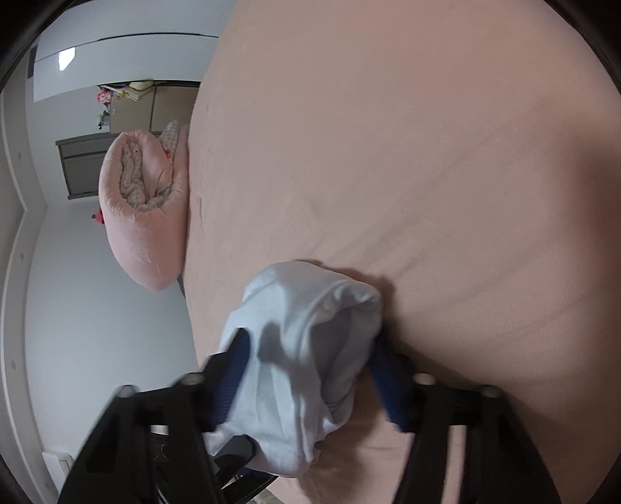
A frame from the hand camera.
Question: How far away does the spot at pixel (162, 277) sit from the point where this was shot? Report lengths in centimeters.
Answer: ~92.5 cm

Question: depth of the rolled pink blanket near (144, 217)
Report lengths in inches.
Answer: ~27.1 in

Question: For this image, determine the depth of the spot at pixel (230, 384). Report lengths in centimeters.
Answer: ~8.1 cm

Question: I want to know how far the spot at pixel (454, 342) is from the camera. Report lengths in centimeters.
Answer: ~7.6 cm

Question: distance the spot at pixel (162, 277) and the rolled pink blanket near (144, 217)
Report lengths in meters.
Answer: ~0.329 m

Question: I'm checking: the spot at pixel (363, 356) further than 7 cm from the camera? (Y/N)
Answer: Y

